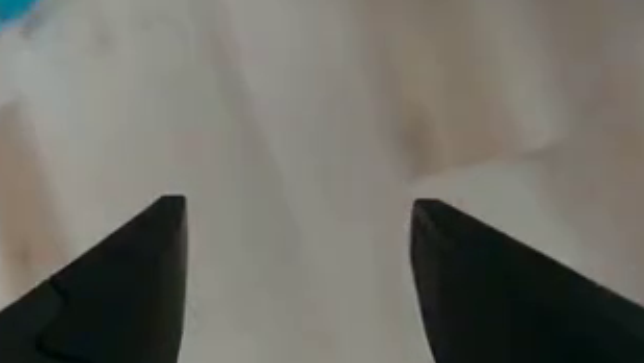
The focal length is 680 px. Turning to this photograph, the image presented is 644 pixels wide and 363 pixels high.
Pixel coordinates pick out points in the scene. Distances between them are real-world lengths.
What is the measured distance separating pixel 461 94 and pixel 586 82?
0.034 m

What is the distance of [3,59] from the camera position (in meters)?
0.253

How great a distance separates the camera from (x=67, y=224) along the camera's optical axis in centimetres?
25.9

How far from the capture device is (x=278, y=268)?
0.773ft

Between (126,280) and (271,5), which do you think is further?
(271,5)

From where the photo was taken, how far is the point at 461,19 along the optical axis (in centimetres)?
20.1

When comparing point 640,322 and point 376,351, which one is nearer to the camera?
point 640,322

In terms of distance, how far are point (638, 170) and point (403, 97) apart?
67 millimetres

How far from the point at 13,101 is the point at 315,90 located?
0.126 metres

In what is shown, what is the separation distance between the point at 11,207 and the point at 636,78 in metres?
0.228

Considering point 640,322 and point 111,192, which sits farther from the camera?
point 111,192

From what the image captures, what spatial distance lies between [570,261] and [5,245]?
21.2 centimetres

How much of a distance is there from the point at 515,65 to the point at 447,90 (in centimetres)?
2.0

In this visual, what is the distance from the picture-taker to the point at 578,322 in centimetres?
7.1

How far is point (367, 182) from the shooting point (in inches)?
8.66

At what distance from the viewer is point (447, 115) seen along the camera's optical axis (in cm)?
20.8

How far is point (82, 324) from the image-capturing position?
0.213 feet

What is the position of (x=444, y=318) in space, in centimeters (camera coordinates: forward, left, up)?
(9.5, -1.6, -1.8)

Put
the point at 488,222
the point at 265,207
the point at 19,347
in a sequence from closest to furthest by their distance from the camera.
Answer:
the point at 19,347 → the point at 488,222 → the point at 265,207

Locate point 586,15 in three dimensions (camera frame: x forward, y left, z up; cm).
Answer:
(19.2, -7.2, 4.6)

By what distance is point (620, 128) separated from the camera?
0.196 meters

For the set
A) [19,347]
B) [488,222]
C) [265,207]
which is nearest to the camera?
[19,347]

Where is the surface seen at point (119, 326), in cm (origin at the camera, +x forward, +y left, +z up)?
(6.8, 2.1, -1.5)
